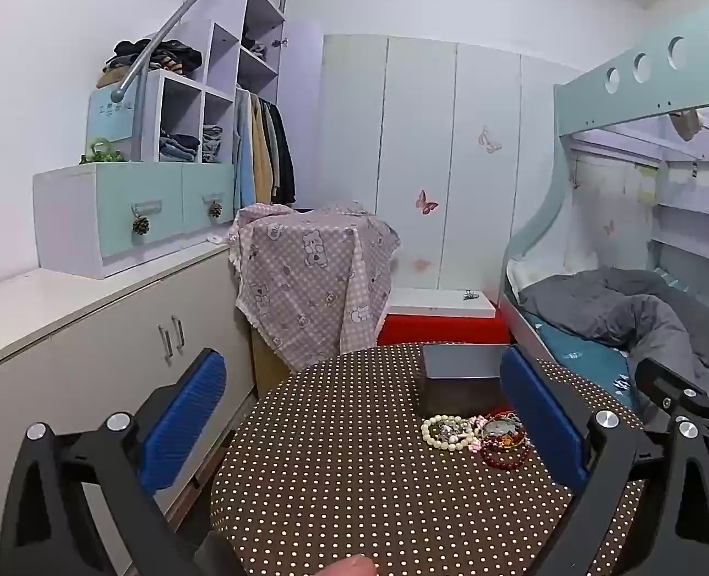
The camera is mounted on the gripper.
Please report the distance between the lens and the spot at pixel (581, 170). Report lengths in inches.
approximately 63.4 in
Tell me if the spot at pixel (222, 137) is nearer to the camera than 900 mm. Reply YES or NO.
NO
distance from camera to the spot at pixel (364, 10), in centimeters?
approximately 148.2 cm
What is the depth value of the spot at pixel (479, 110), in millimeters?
approximately 1608 mm
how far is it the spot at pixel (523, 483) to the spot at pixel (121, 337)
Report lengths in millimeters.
approximately 812 mm
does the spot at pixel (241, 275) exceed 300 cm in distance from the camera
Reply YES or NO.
NO
